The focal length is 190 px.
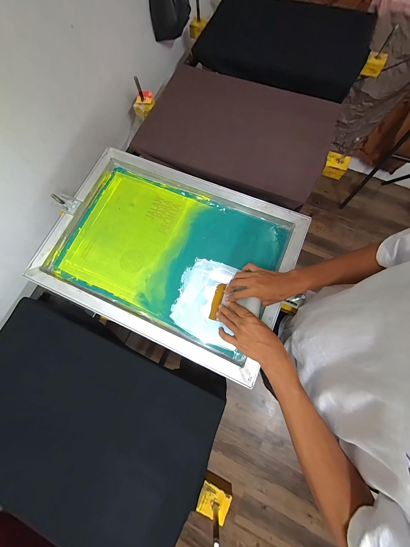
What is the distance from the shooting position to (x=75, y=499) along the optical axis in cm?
39.7

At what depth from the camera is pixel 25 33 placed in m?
0.555

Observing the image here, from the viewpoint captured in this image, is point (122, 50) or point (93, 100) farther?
point (93, 100)

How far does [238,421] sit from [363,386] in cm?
122.8

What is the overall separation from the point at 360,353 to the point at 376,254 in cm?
21.2

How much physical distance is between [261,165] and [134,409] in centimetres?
90.7

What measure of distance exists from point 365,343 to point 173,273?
0.418 meters

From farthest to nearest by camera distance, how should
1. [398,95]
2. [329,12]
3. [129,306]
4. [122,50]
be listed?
[398,95] → [329,12] → [122,50] → [129,306]

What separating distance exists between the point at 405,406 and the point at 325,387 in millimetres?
133

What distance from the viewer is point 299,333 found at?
38.4 cm

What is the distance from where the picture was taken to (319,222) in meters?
1.469

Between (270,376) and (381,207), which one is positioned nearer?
(270,376)

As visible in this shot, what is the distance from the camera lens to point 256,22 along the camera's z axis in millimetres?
783

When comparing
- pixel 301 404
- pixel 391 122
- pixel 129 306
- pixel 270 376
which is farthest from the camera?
pixel 391 122

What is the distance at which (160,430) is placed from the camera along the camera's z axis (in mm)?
461

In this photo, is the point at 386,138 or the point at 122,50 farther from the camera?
the point at 386,138

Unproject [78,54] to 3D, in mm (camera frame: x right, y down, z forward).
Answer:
(-410, -710, 619)

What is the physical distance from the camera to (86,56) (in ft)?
2.057

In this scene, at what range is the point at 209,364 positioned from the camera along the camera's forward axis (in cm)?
44.9

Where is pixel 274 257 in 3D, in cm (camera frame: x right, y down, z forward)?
(19.5, -4.4, 53.2)

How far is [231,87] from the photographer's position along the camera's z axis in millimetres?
710

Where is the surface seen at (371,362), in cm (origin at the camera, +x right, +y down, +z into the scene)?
(19.8, 10.6, 22.7)

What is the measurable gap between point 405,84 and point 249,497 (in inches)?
96.62
